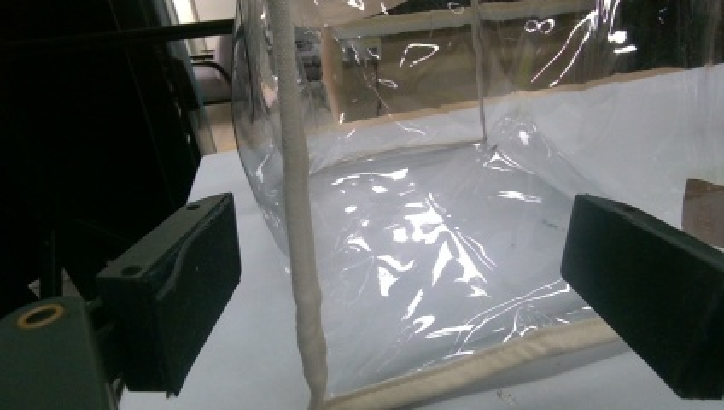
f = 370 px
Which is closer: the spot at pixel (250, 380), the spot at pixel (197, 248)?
spot at pixel (197, 248)
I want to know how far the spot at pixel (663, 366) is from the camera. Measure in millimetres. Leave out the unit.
73
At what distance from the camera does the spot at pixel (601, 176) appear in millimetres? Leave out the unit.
306
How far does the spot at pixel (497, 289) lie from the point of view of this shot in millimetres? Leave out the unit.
205
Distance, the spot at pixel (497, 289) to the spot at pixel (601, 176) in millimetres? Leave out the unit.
176
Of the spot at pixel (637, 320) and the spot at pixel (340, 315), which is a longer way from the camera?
spot at pixel (340, 315)
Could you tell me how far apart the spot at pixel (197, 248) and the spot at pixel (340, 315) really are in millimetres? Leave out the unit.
138
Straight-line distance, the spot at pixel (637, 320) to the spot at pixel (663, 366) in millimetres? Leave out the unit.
9
